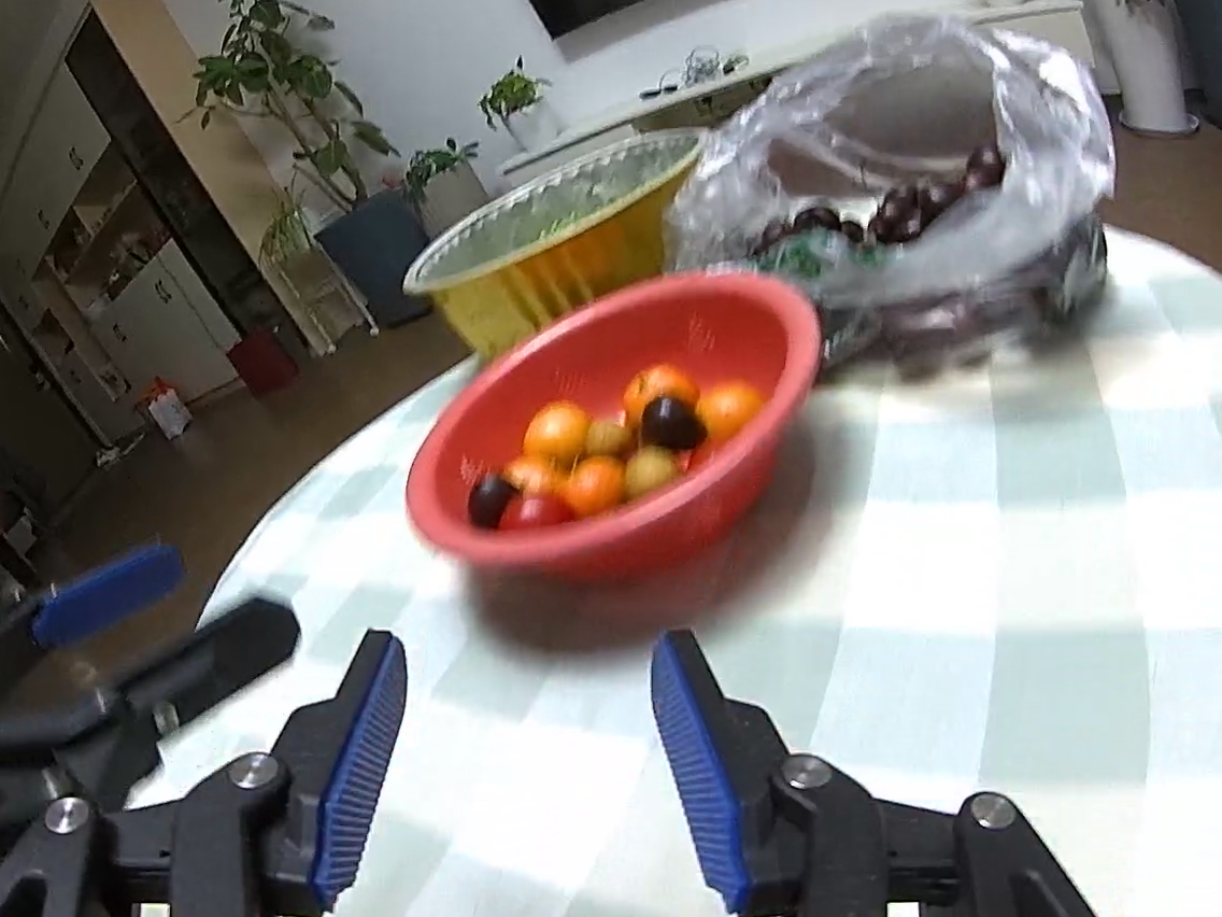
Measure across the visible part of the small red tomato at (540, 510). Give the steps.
Actual size ≈ 2.8 cm
Endpoints: (503, 513), (571, 509)
Size in the image = √((571 − 503)² + (513 − 509)²) = 68 px
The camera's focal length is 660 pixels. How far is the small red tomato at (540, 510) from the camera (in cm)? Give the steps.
Distance from the camera = focal length × actual size ÷ size in the image = 660 × 2.8 ÷ 68 = 27.2 cm
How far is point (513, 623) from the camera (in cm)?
28.5
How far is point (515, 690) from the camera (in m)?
0.254
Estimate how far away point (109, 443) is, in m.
4.711
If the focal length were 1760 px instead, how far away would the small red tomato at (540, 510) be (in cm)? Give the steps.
Distance from the camera = focal length × actual size ÷ size in the image = 1760 × 2.8 ÷ 68 = 72.5 cm
